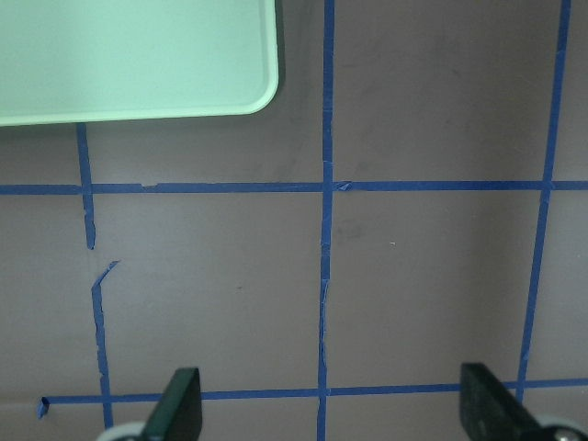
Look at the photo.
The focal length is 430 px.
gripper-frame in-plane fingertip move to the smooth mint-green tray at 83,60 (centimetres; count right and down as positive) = [-21, -18]
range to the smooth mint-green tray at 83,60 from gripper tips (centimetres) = 38
